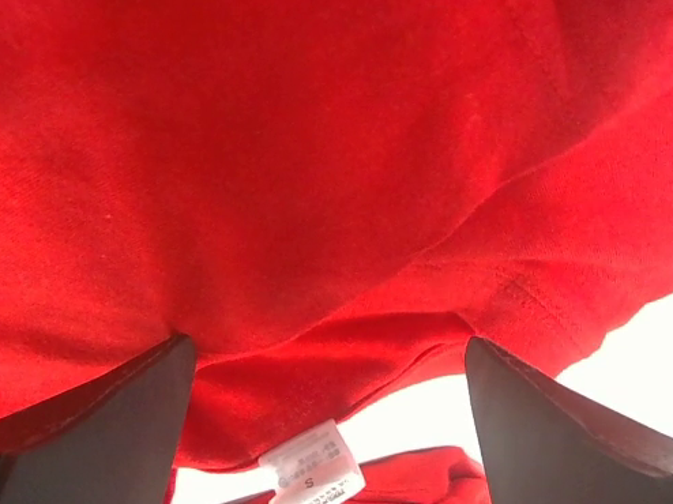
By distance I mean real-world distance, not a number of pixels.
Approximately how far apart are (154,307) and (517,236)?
101 mm

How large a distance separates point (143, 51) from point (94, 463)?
0.261 feet

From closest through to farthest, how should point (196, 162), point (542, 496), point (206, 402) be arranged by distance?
point (542, 496)
point (196, 162)
point (206, 402)

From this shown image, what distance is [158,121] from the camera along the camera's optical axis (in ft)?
0.380

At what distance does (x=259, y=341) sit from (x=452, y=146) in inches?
2.85

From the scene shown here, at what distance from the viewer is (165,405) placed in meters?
0.124

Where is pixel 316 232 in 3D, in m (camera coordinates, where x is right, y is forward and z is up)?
(-0.004, 0.132, 0.005)

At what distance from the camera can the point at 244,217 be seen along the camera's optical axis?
0.423 ft

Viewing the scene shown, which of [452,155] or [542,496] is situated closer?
[542,496]

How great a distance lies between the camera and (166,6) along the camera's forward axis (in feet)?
0.334

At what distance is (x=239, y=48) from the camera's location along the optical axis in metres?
0.110

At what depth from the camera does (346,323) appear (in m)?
0.160

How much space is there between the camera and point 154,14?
4.05 inches

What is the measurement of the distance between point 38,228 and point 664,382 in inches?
9.64

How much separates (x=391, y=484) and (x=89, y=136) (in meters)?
0.186

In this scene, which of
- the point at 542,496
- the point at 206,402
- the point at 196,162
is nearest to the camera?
the point at 542,496

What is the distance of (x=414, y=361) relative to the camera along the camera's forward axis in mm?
160

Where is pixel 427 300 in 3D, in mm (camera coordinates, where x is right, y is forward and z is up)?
(27, 157, -14)

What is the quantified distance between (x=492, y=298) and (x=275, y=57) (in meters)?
0.093

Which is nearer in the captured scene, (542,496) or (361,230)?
(542,496)

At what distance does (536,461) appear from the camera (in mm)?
100

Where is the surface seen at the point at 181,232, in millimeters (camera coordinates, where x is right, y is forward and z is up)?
(-38, 131, 5)

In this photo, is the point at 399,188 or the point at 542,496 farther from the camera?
the point at 399,188
